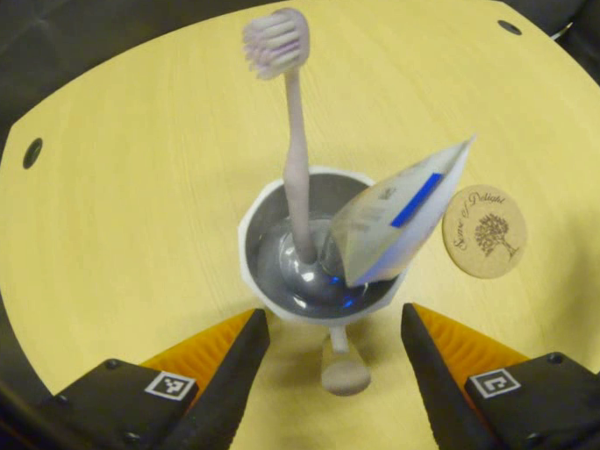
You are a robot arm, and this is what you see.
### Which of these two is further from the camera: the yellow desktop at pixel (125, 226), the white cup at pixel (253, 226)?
yellow desktop

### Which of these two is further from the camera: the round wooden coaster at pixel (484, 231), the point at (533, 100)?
point at (533, 100)

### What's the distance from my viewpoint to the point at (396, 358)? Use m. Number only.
0.212

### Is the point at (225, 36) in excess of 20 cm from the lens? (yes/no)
Yes

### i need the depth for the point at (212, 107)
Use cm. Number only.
29.0

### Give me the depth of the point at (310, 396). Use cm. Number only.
20.8

